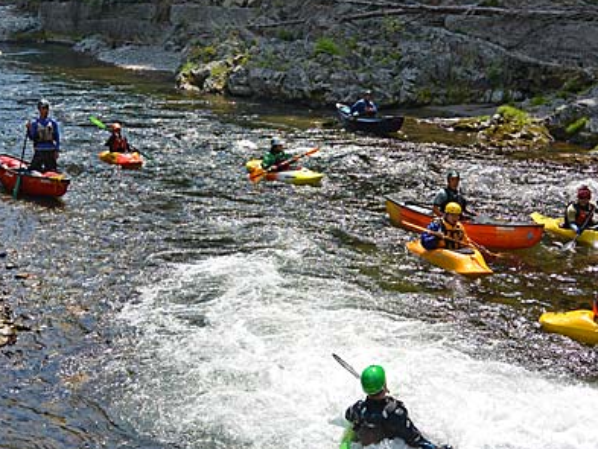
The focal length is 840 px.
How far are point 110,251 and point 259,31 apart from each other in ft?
77.1

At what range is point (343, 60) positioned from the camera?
28.3m

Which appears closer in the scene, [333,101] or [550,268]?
[550,268]

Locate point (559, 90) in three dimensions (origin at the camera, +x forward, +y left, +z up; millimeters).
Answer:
(24892, -7704, 3970)

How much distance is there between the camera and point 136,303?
10845 millimetres

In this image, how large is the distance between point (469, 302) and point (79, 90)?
22.5 metres

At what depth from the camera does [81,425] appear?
7.90m

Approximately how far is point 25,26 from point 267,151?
37.4 meters

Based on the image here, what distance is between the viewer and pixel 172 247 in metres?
13.2

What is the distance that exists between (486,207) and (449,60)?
12.7m

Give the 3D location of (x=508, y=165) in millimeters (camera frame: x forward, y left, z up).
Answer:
(19280, -4816, 1364)

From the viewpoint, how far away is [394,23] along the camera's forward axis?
29799mm

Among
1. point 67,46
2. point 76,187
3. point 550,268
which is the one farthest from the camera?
point 67,46

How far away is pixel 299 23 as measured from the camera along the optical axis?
33390 mm

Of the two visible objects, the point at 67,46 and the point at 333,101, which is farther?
the point at 67,46

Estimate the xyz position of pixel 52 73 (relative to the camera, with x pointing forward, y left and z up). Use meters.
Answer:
(35.50, 10.56, 6.45)

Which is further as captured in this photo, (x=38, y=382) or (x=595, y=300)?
(x=595, y=300)

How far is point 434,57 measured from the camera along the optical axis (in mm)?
27745

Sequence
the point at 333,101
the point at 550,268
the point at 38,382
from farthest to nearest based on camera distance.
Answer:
1. the point at 333,101
2. the point at 550,268
3. the point at 38,382

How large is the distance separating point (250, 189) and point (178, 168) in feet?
8.14

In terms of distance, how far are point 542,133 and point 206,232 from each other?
451 inches

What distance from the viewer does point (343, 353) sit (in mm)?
9702

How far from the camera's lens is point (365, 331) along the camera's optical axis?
10.3 meters
